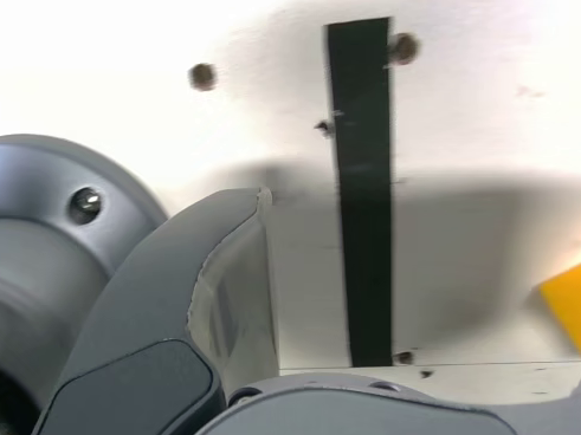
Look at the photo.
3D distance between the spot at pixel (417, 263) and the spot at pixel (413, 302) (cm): 2
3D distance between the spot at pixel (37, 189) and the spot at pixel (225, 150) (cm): 7
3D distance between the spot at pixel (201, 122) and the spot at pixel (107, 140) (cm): 4
